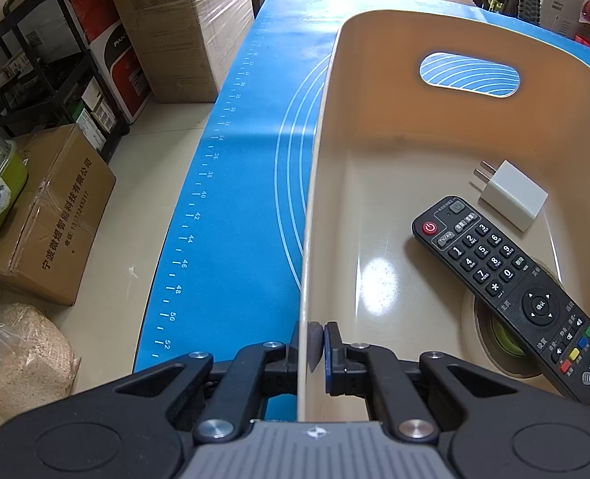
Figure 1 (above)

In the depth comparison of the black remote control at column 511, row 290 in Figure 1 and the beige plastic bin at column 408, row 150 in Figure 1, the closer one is the black remote control.
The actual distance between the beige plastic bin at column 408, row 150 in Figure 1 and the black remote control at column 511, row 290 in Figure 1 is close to 14 centimeters.
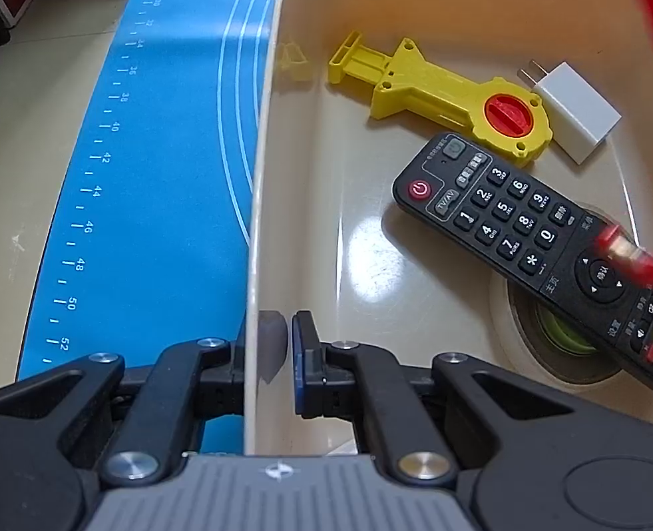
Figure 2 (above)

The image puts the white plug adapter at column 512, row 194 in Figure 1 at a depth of 22 centimeters.
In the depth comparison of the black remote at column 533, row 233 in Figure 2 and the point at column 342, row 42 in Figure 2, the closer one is the black remote at column 533, row 233 in Figure 2.
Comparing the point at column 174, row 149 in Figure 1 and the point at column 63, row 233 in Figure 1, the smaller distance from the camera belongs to the point at column 63, row 233 in Figure 1.
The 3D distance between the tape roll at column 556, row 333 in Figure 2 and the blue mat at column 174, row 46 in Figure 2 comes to 26 centimeters.
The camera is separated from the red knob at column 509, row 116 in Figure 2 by 23 centimeters.
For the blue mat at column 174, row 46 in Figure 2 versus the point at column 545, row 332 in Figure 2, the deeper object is the blue mat at column 174, row 46 in Figure 2.
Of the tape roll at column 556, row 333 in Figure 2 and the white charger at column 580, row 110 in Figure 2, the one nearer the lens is the tape roll.
